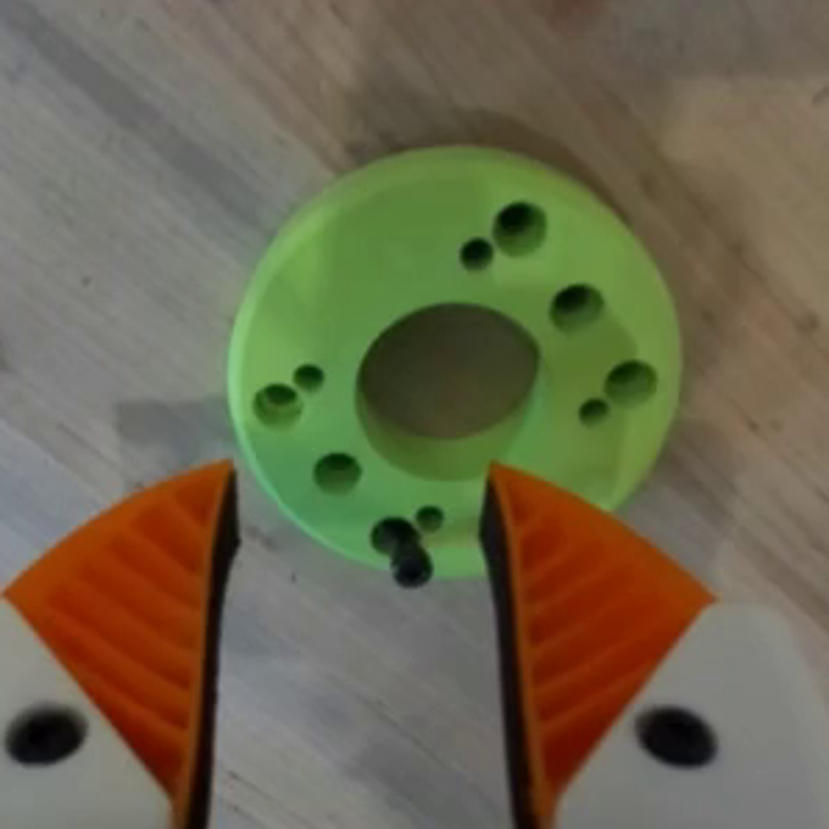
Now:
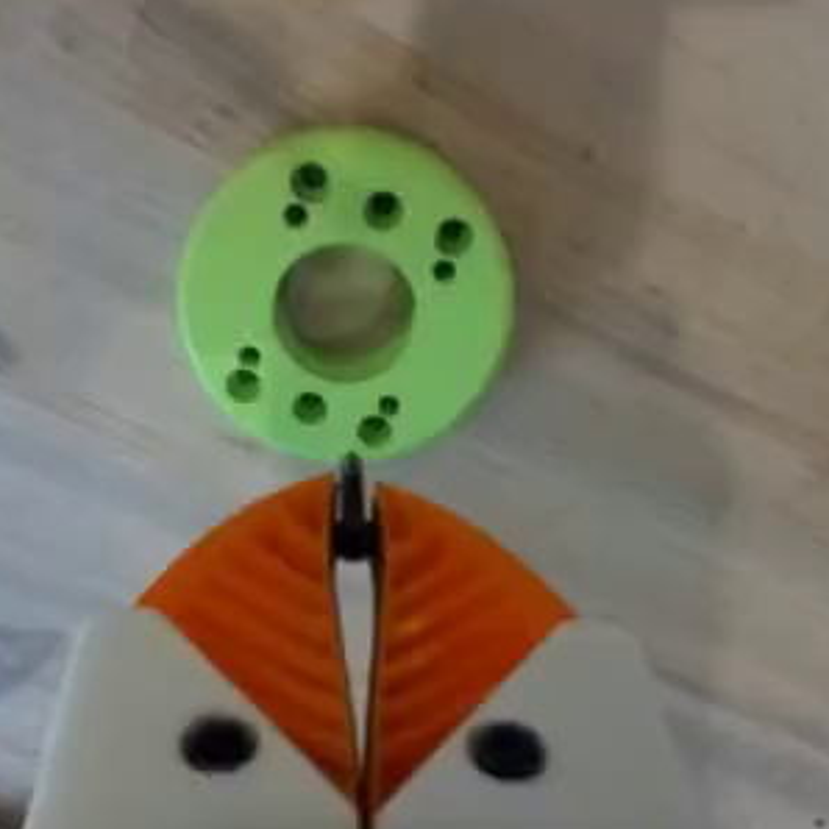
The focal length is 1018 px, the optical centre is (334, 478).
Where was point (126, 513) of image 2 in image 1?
hidden
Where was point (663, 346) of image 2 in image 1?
[805, 557]
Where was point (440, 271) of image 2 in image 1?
[600, 412]
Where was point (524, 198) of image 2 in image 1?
[715, 347]
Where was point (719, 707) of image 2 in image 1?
out of view
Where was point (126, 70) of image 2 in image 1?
[275, 40]
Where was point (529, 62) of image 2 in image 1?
[786, 188]
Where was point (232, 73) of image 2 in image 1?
[413, 87]
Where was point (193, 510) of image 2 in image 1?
hidden
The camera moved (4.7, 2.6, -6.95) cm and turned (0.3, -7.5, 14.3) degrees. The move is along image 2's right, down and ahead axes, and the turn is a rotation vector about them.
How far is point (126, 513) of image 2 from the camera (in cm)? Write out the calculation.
In image 1: hidden, so can't triangulate
Depth ≈ 32.5 cm
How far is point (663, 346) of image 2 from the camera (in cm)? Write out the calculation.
In image 1: (805, 557)
Lens distortion: small
Without the rotation = (805, 557) rotated by (-0.3, 7.5, -14.3) degrees = (983, 423)
Shift in x = 983 − 663 = 320 px
Pixels from centre = 983 − 334 = 649 px
Depth = (focal length × move right − pixels from centre × move ahead) ÷ shift = (1018 × 4.7 − 649 × (-6.95)) ÷ 320 = (4784.6 − (-4510.55)) ÷ 320 = 9295.15 ÷ 320 = 29.0 cm
